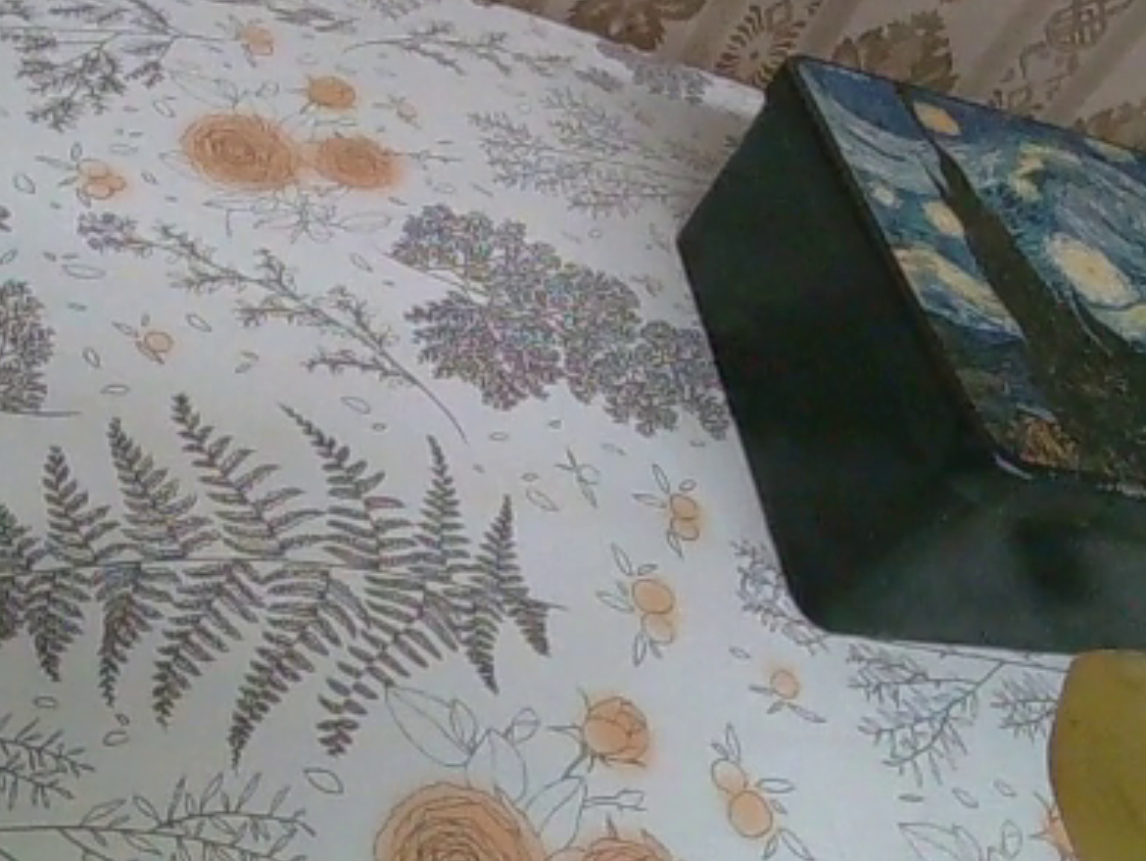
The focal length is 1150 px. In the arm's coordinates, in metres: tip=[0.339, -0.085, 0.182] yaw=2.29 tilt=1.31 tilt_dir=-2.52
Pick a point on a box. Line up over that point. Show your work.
Box: pixel (1050, 374)
Spot straight below the gripper: below the image
Offset right in the image ≈ 0.198 m
Offset up in the image ≈ 0.175 m
Image right, in the arm's axes = (cos(yaw), sin(yaw)) = (cos(2.29), sin(2.29)) = (-0.659, 0.752)
Image up, in the arm's axes = (-sin(yaw), cos(yaw)) = (-0.752, -0.659)
Move = offset right · image right + offset up · image up = 0.198 · (-0.659, 0.752) + 0.175 · (-0.752, -0.659) = (-0.262, 0.034) m
New position = tip + move = (0.339, -0.085) + (-0.262, 0.034) = (0.077, -0.051) m
Distance to move = √((-0.262)² + 0.034²) = 0.264 m
Lined up already (within 0.02 m)? 0.264 ≥ 0.02, so no
